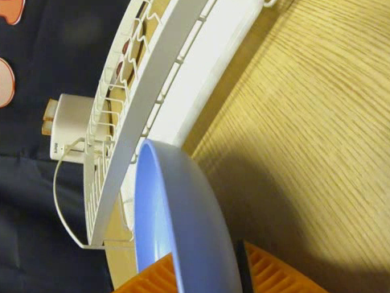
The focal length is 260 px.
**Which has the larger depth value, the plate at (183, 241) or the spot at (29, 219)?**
The spot at (29, 219)

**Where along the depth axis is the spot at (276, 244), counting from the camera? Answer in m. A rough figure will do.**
0.14 metres

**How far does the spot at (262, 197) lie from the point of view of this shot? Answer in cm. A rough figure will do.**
16 centimetres

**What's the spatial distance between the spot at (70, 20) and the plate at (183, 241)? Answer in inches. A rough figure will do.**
32 inches

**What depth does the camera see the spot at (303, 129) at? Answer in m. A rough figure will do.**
0.14 metres

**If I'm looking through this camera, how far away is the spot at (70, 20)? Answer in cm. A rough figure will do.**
64 centimetres

